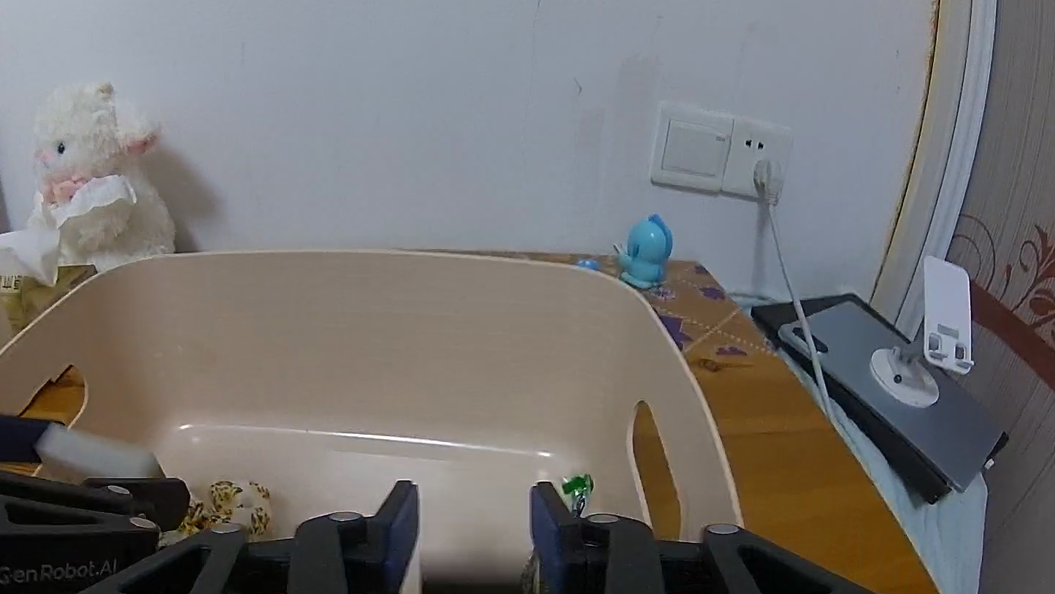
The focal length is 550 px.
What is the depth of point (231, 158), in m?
0.500
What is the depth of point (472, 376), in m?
0.304
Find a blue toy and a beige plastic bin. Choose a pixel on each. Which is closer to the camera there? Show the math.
Blue toy: at (650, 240), depth ≈ 50.4 cm
Beige plastic bin: at (325, 378), depth ≈ 30.9 cm
Depths: 30.9 < 50.4
Answer: beige plastic bin
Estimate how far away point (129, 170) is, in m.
0.424
